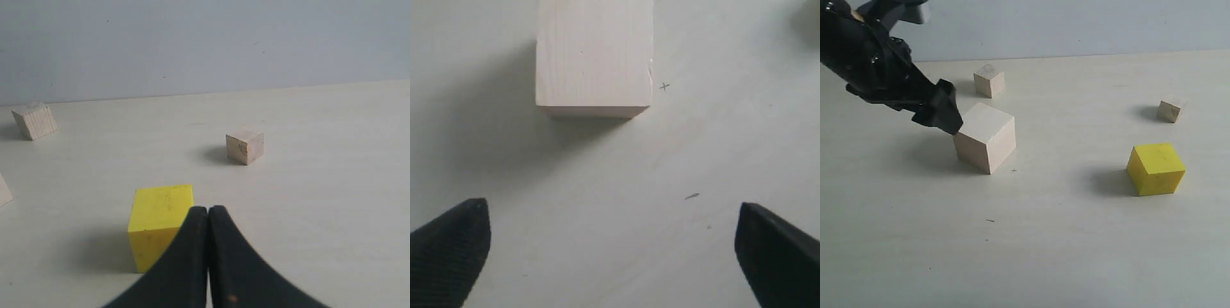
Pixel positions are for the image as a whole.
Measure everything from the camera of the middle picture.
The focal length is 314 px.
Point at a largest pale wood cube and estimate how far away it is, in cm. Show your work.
Position in the image: (595, 56)
Endpoints: (536, 58), (652, 58)
Span in pixels = 652 − 536 = 116 px
Real span ≈ 8.0 cm
Distance = focal length × real span ÷ span in pixels = 314 × 8.0 ÷ 116 = 21.7 cm
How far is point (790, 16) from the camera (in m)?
0.323
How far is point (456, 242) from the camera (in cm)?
9.6
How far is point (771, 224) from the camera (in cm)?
9.9
